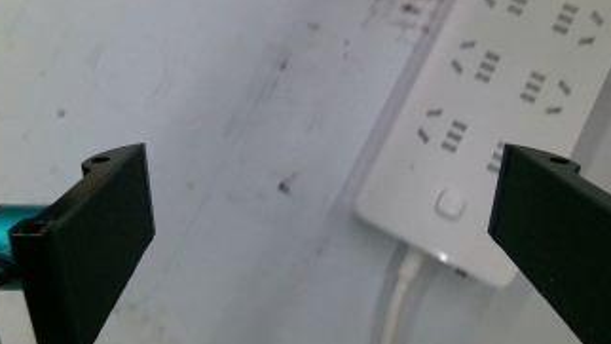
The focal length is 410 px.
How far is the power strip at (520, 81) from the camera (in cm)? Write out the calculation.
Actual size: about 8.5 cm
Endpoints: (436, 42), (588, 113)
Apparent size = sqrt((588 - 436)^2 + (113 - 42)^2) = 168 px
Distance from the camera = focal length * actual size / apparent size = 410 * 8.5 / 168 = 20.7 cm
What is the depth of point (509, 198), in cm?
10.5
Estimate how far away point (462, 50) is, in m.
0.221
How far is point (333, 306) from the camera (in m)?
0.233
